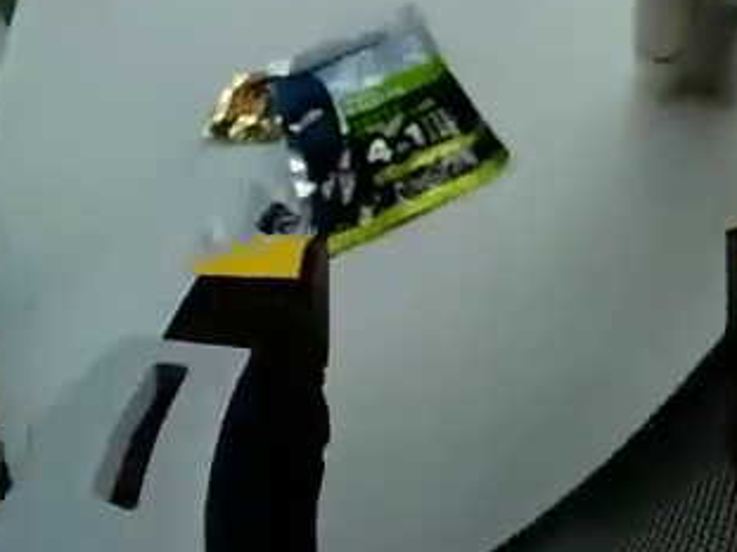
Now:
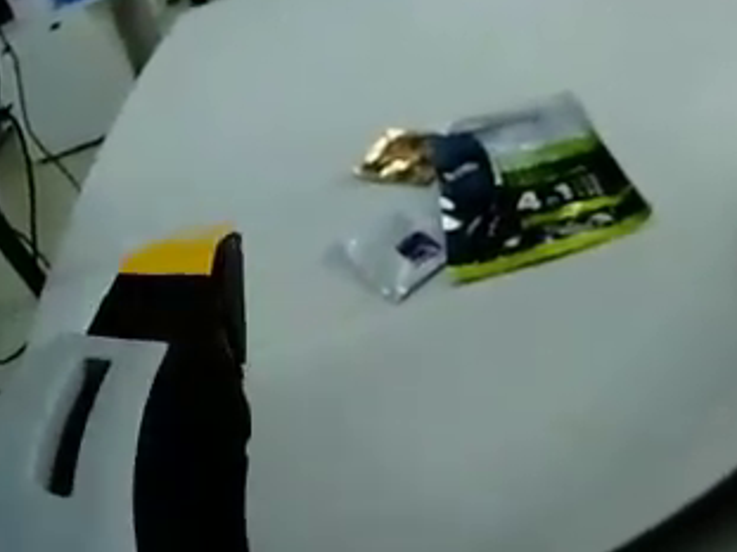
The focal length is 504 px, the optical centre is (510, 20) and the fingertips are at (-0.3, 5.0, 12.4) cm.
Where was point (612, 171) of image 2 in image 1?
[462, 105]
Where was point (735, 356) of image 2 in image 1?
[618, 322]
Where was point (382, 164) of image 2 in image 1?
[230, 121]
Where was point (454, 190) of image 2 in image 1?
[301, 144]
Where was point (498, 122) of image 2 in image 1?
[339, 53]
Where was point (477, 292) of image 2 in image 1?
[343, 266]
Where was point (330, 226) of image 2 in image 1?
[194, 204]
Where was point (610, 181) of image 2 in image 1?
[462, 117]
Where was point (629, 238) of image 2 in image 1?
[489, 188]
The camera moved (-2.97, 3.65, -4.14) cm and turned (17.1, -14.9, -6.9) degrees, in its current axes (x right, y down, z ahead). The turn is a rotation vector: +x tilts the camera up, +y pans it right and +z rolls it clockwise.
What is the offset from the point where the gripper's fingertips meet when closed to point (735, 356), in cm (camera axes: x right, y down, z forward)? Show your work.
Match in image 1: (618, 322)
Lens distortion: too large to triangulate
Depth ≈ 16.4 cm
Right of the camera ≈ 9.6 cm
Down from the camera ≈ 14.4 cm
Offset = (right, down, depth) − fingertips = (9.6, 14.4, 16.4) − (-0.3, 5.0, 12.4) = (9.9, 9.4, 4.0) cm
Would closing now pinch that exact spot? no
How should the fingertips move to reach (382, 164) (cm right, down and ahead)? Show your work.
Match in image 1: (230, 121)
Lens distortion: noticeable, but triangulation still works here
Without the rotation = (230, 121) rotated by (-17.1, 14.9, 6.9) degrees = (347, 244)
Shift in y = 244 − 164 = 80 px
Pixels from centre = 244 − 20 = 224 px
Depth = (focal length × move down − pixels from centre × move ahead) / shift = (504 × 3.65 − 224 × (-4.14)) / 80 = (1839.6 − (-927.36)) / 80 = 2766.96 / 80 = 34.6 cm
Right of the camera ≈ -9.3 cm
Down from the camera ≈ 10.4 cm
Offset = (right, down, depth) − fingertips = (-9.3, 10.4, 34.6) − (-0.3, 5.0, 12.4) = (-9.0, 5.4, 22.2) cm
Would closing now pinch that exact spot? no
